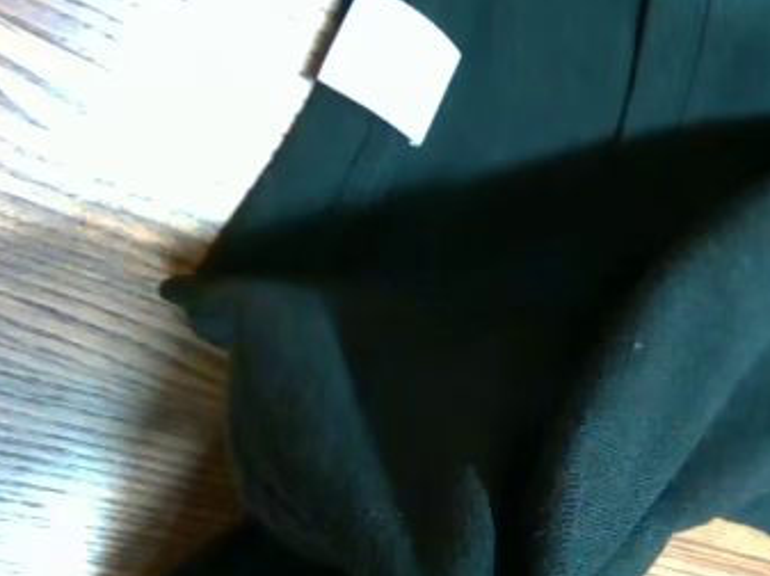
### distance from camera to the white label? Report lengths in centimetres.
18.9 centimeters

### In this image, is the white label narrower than 7 centimeters? Return a boolean.
true

